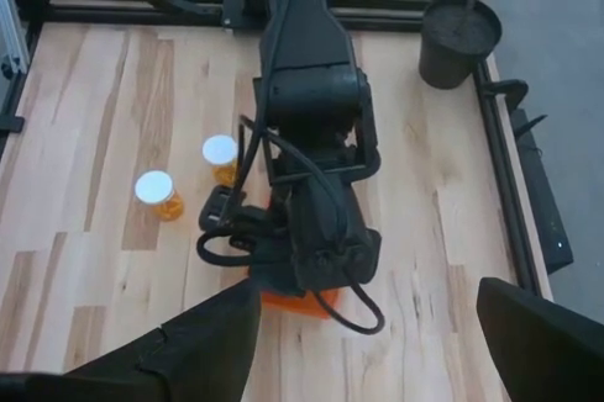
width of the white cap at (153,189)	45 mm.
